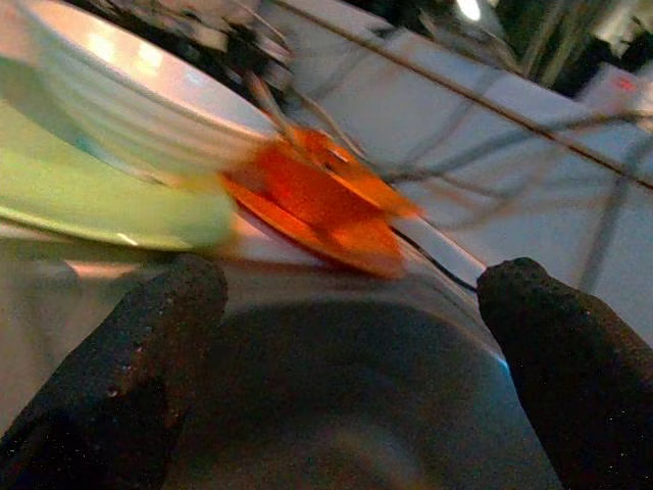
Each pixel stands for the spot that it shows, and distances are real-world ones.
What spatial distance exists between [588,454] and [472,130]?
1.567ft

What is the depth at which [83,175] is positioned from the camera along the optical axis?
0.746 feet

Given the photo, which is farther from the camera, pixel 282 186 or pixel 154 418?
pixel 282 186

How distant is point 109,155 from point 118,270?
99 millimetres

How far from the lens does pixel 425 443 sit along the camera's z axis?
39.7 centimetres

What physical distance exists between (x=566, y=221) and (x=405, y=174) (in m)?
0.201

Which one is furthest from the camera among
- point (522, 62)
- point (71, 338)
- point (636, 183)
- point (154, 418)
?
point (522, 62)

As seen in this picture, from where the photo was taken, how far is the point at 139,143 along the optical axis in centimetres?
22.8

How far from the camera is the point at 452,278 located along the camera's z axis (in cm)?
49.3

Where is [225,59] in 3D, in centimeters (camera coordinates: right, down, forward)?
(-15.6, -29.8, 64.9)

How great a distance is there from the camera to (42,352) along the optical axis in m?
0.131

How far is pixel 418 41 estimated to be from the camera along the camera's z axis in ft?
1.779

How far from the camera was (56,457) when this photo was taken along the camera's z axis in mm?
51

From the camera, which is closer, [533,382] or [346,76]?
[533,382]

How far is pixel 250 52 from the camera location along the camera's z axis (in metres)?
0.641

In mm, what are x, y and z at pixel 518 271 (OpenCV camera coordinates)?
(45, 6, 92)

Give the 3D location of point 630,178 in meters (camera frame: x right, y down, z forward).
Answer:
(0.298, -0.066, 0.388)

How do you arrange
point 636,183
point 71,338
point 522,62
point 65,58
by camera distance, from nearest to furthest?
point 71,338 < point 65,58 < point 636,183 < point 522,62

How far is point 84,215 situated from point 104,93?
0.067m

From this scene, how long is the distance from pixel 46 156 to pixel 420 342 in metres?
0.324

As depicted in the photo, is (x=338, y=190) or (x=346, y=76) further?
(x=346, y=76)

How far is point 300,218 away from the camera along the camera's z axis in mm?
372

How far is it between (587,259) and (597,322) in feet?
1.337
